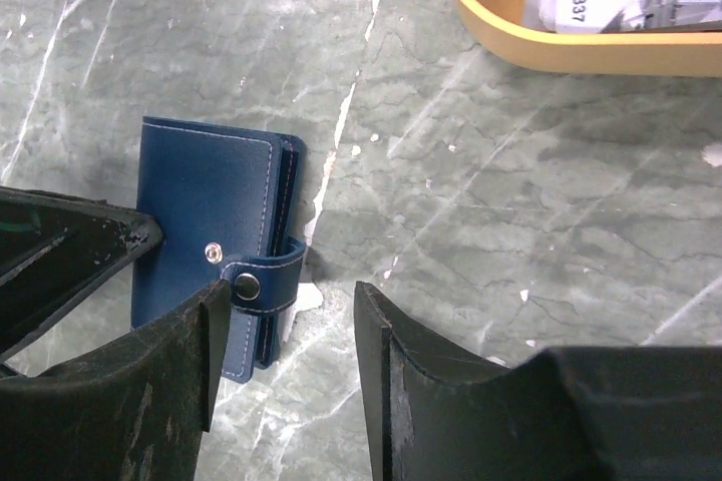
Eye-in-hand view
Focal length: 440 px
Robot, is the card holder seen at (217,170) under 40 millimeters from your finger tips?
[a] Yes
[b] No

b

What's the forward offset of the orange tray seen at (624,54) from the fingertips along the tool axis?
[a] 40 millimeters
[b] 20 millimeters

b

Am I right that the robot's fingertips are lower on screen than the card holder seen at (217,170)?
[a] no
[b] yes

b

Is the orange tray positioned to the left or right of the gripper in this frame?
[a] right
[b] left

a

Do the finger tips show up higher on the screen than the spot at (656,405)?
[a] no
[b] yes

b

